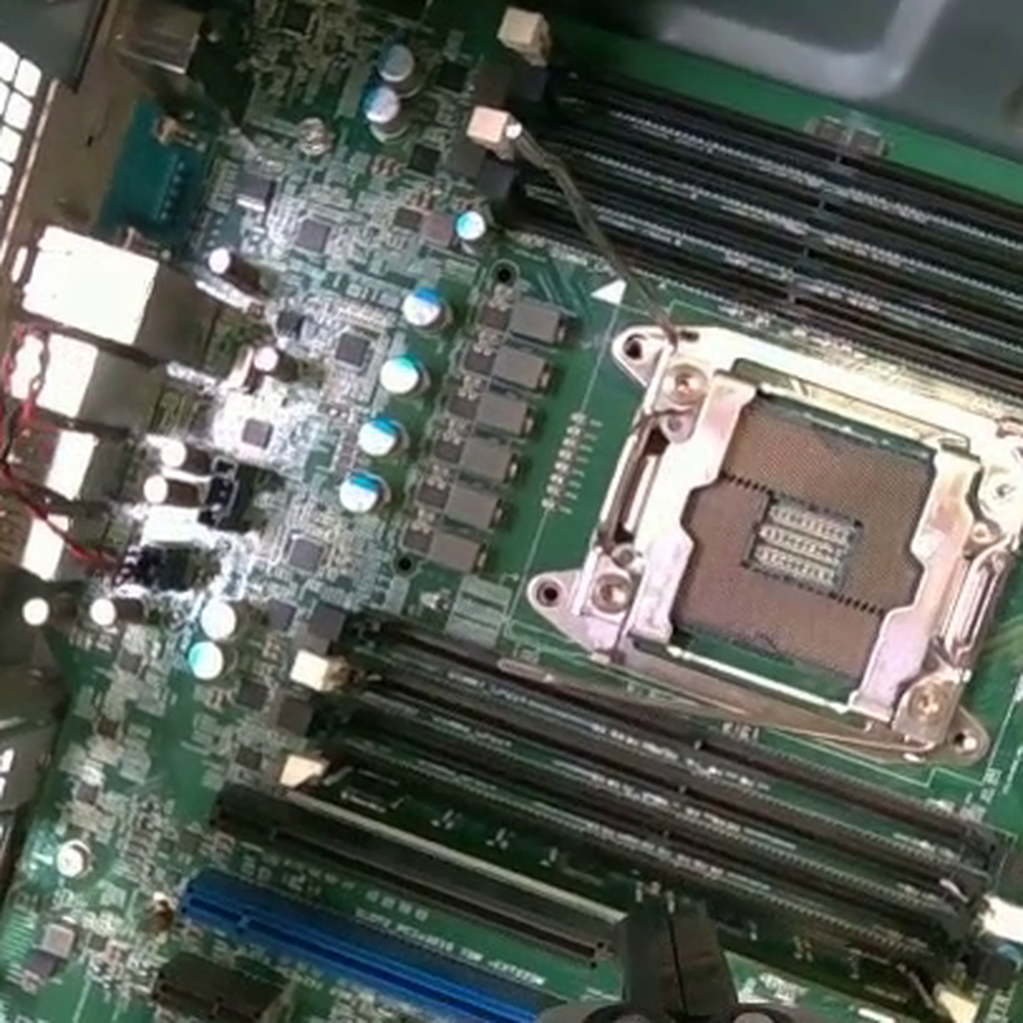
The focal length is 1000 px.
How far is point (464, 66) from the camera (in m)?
0.22
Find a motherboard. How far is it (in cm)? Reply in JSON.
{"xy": [643, 477], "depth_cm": 21.1}
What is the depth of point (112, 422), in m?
0.21
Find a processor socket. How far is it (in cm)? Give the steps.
Pixel: (807, 545)
Opposite edges: (610, 487), (993, 606)
Apparent size = sqrt((993 - 610)^2 + (606 - 487)^2) = 401 px
Real size: about 8.3 cm
Distance from the camera = focal length * real size / apparent size = 1000 * 8.3 / 401 = 20.7 cm
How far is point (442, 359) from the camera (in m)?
0.22
